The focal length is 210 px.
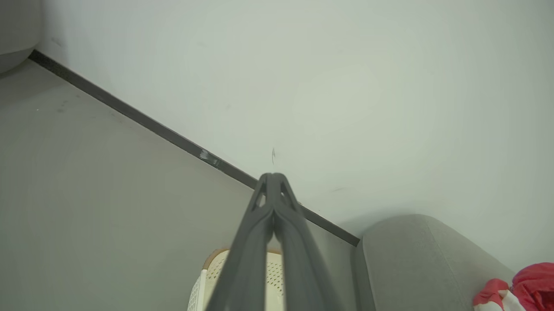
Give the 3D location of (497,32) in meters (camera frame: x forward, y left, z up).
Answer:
(0.403, -0.449, 0.239)

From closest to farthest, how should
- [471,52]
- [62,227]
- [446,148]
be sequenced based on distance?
[62,227]
[471,52]
[446,148]

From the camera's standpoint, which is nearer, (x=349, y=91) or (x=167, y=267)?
(x=167, y=267)

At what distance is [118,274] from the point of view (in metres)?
0.372

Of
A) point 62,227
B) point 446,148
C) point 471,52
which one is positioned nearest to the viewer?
point 62,227

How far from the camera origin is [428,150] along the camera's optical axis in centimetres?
58.0

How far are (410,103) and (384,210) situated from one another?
0.395 m

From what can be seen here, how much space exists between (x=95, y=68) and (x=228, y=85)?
1.382 ft

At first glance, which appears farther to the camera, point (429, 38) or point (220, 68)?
point (220, 68)

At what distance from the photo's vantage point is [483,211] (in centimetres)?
65.8

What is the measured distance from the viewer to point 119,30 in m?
0.536

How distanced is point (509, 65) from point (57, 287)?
0.962 m

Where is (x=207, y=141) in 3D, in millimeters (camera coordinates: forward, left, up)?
(696, 228, 24)

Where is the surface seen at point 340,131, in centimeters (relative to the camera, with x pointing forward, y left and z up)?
(59.4, -17.8, 5.0)

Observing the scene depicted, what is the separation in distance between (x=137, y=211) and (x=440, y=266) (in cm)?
72.2

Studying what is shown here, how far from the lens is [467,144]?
1.802 ft

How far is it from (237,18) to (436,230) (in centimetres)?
74.4

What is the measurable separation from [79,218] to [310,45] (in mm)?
597

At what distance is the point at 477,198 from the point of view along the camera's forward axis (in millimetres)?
636

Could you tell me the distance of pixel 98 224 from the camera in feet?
1.320

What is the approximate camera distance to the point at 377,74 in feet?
1.618

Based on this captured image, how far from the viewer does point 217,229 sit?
0.540 metres
